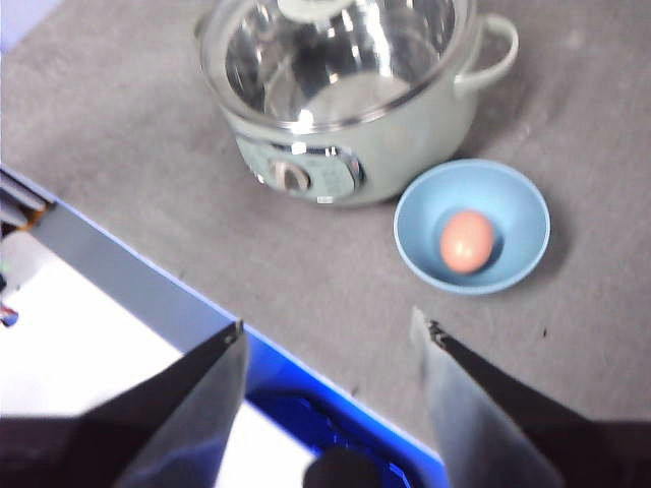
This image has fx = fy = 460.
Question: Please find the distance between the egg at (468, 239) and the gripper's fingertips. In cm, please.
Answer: ~27.3 cm

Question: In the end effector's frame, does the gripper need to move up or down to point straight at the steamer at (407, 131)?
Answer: up

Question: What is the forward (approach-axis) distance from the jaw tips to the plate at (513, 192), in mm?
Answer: ~262 mm

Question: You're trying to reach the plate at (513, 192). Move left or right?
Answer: right

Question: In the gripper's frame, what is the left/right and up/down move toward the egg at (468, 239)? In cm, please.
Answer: 11.3 cm to the right; 6.3 cm down

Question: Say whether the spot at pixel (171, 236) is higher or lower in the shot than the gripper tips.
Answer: higher

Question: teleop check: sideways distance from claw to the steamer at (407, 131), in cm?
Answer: 5.9 cm to the right

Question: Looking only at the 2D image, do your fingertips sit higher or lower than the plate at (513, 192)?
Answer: lower

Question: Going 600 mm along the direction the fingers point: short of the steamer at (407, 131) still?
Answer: no

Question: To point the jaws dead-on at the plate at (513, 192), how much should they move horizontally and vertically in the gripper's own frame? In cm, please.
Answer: 15.2 cm to the right; 2.9 cm down

